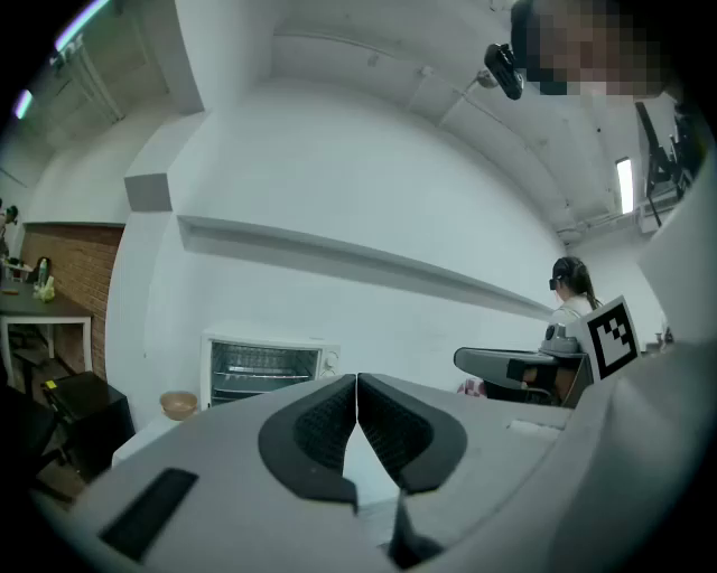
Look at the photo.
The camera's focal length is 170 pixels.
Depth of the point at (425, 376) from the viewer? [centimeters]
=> The camera is 101.5 cm from the point at (425, 376).
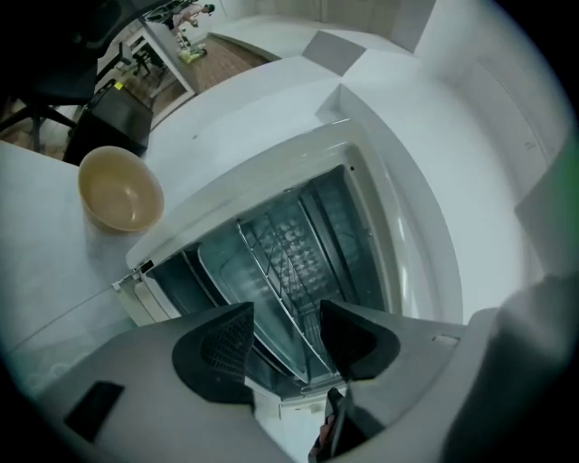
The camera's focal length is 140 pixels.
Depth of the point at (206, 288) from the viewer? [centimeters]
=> The camera is 16.4 cm from the point at (206, 288).
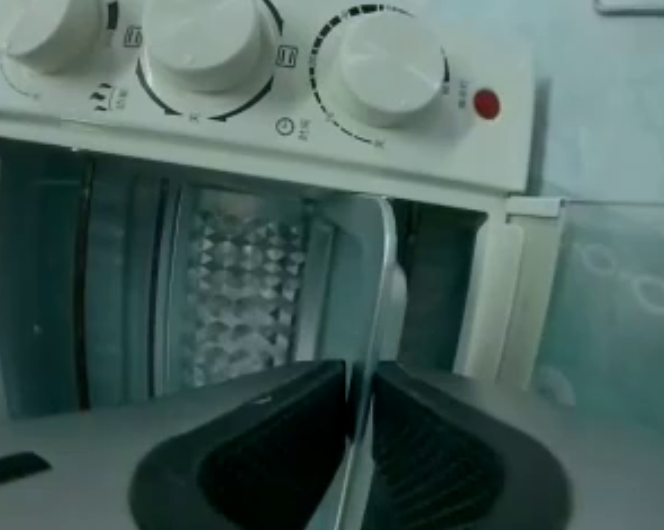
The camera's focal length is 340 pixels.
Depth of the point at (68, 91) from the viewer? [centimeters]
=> The camera is 9.4 cm from the point at (68, 91).
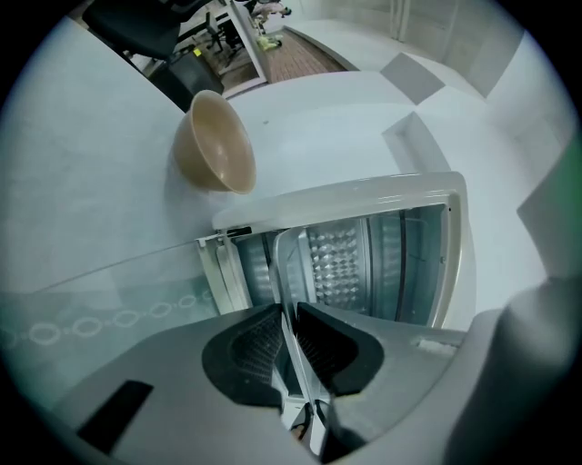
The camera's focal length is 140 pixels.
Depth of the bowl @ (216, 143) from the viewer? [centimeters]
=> The camera is 15.0 cm from the bowl @ (216, 143).
